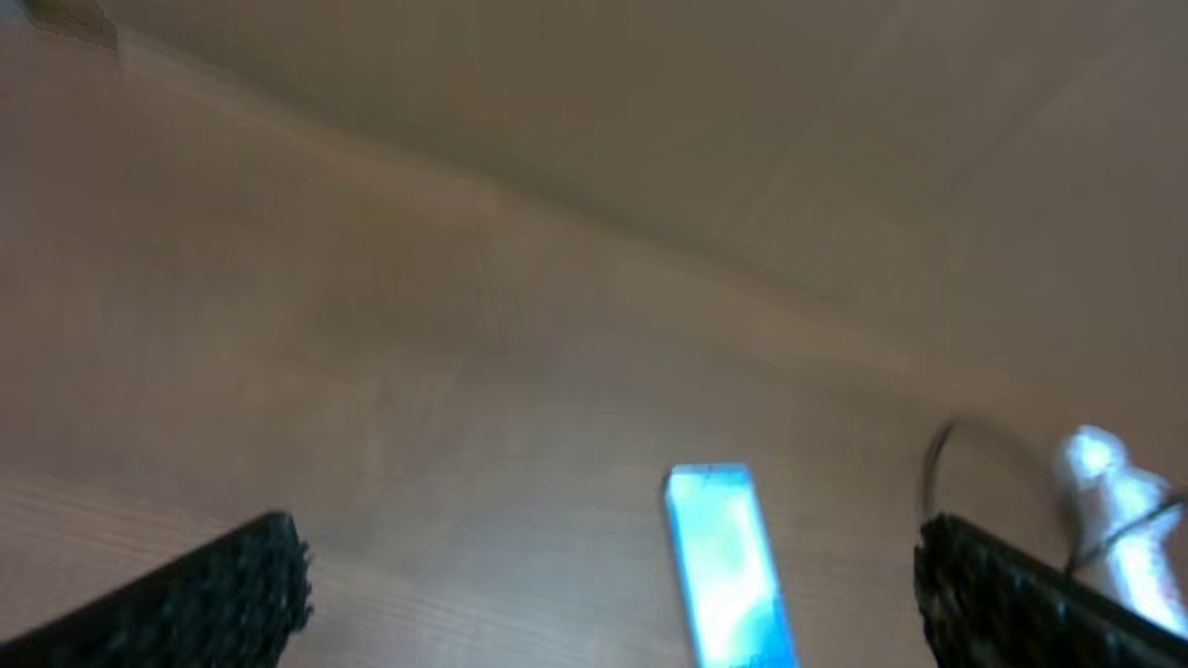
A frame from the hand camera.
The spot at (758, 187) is 13 cm above the work surface.
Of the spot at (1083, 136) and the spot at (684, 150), the spot at (684, 150) is lower.
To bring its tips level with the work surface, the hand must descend 35 cm.
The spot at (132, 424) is 0 cm above the work surface.
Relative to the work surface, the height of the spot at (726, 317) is 0 cm.
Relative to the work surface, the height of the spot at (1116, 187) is 25 cm.
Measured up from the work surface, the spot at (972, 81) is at 28 cm.
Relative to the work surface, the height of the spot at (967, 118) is 25 cm.
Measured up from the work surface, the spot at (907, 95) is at 25 cm.
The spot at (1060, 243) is 19 cm above the work surface.
